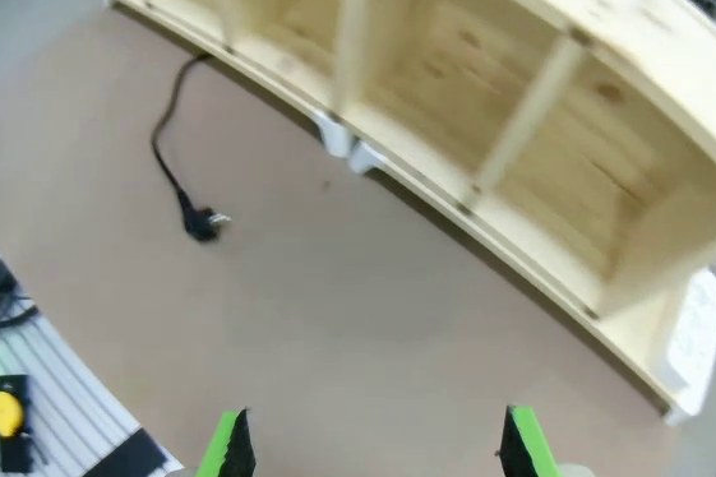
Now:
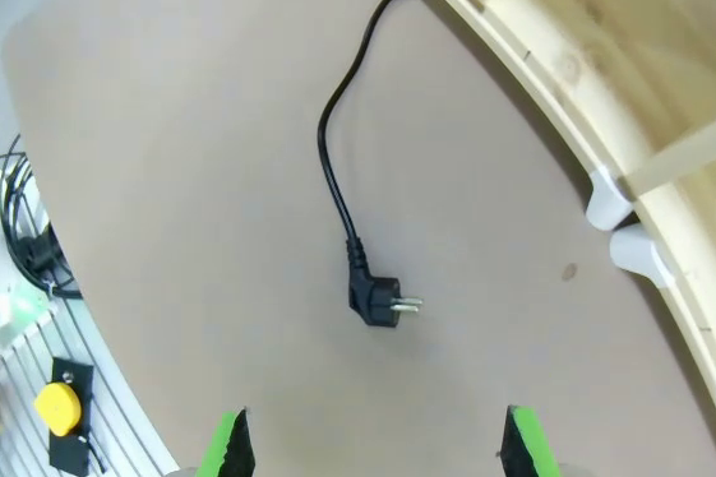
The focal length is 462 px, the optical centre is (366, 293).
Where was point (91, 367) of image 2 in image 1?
[26, 377]
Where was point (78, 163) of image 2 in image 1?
[6, 205]
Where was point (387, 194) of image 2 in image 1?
[199, 171]
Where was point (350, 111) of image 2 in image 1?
[170, 134]
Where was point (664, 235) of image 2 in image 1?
[365, 131]
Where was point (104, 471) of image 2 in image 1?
[46, 464]
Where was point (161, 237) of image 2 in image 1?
[66, 232]
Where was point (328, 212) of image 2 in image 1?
[166, 190]
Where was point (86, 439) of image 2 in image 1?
[28, 435]
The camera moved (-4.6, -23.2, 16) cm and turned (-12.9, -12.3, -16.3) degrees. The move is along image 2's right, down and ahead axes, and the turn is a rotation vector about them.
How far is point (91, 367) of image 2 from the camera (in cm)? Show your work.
Same point in image 1: (26, 377)
Lens distortion: too large to triangulate
Depth by eye ~ 49.1 cm
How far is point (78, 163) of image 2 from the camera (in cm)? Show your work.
Same point in image 1: (6, 205)
Lens distortion: too large to triangulate
Depth by eye ~ 36.5 cm
